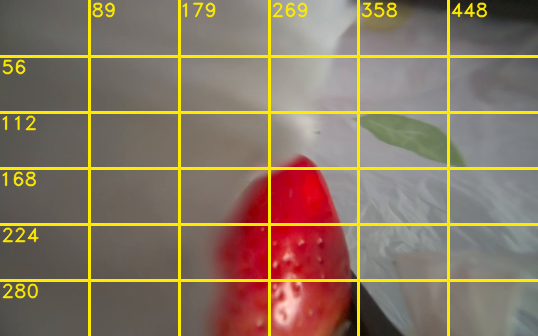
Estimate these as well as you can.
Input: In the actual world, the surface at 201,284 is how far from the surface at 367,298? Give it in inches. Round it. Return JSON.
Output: {"result_in": 3}
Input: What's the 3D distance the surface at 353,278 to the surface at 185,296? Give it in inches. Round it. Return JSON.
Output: {"result_in": 6}
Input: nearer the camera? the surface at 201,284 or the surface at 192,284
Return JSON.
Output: {"result": "surface at 201,284"}
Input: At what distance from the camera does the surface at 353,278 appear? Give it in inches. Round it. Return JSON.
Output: {"result_in": 3}
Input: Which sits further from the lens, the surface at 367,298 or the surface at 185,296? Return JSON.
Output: {"result": "surface at 185,296"}
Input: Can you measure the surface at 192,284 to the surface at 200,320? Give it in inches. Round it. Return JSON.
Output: {"result_in": 4}
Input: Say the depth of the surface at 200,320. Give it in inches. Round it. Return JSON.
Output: {"result_in": 3}
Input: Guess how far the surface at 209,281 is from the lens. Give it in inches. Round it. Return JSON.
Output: {"result_in": 3}
